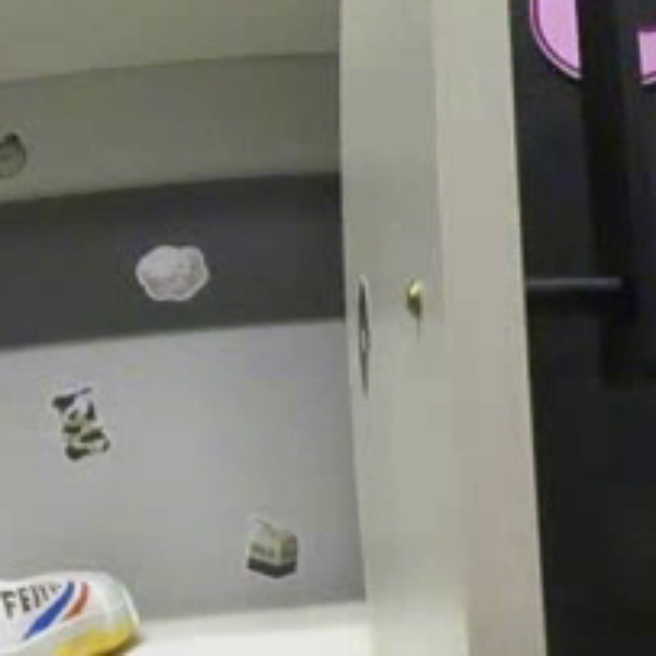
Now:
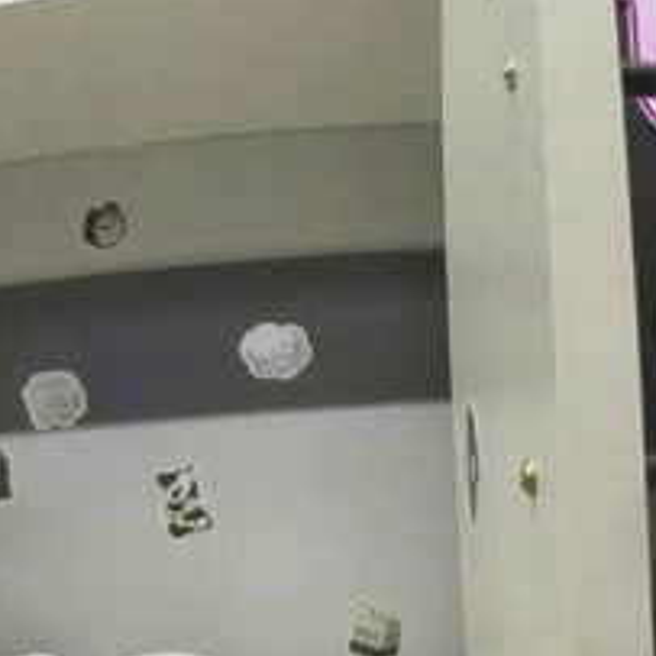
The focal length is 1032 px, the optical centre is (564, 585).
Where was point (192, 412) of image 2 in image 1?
[89, 335]
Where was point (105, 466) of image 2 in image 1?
[3, 392]
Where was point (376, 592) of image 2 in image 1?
[272, 510]
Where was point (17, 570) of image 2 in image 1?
out of view
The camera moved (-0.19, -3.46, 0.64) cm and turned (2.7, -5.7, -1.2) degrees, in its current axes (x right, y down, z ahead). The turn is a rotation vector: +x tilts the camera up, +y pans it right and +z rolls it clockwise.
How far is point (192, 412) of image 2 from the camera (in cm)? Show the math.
In image 1: (89, 335)
Lens distortion: too large to triangulate
Depth by eye: about 65.8 cm
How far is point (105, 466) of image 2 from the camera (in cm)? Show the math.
In image 1: (3, 392)
Lens distortion: too large to triangulate
Depth by eye: about 65.0 cm
